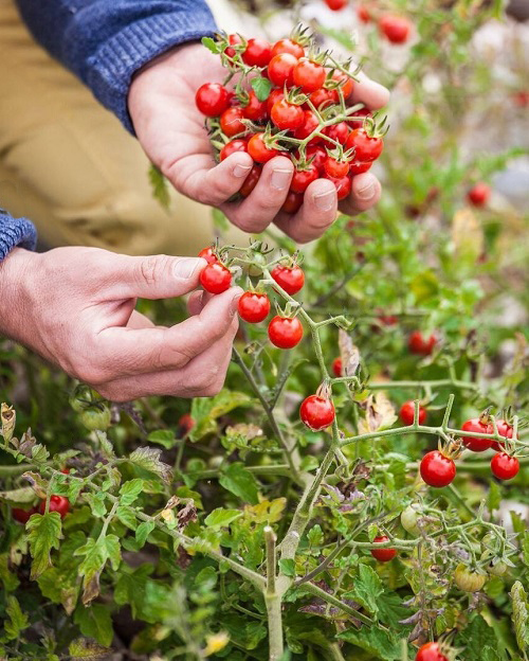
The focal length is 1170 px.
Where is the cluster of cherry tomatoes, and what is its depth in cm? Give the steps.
Pixel: (289, 114)
Endpoints: (215, 49), (369, 165)
Size in pixels = √((369 - 215)² + (165 - 49)²) = 193 px
Physical size ≈ 12.4 cm
Depth = focal length · physical size / size in pixels = 1170 · 12.4 / 193 = 75.2 cm
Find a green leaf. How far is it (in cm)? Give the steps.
Pixel: (42, 539)
Endpoints: (36, 577), (49, 512)
Size in pixels = √((49 - 36)² + (577 - 512)²) = 66 px
Physical size ≈ 3.8 cm
Depth = focal length · physical size / size in pixels = 1170 · 3.8 / 66 = 67.4 cm
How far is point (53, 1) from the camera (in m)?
0.914
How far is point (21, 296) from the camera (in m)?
0.723
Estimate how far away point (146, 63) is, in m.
0.862
